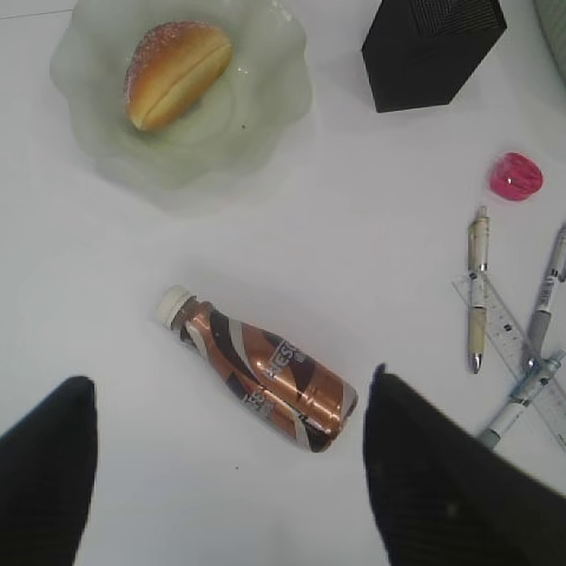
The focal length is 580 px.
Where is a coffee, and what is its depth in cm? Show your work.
Pixel: (255, 368)
Opposite edges: (160, 305), (344, 428)
Span in pixels = √((344 - 160)² + (428 - 305)²) = 221 px
Real span ≈ 16.3 cm
Depth = focal length × real span / span in pixels = 580 × 16.3 / 221 = 42.8 cm
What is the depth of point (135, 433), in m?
0.458
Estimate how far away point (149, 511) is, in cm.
44.3
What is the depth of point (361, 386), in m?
0.475
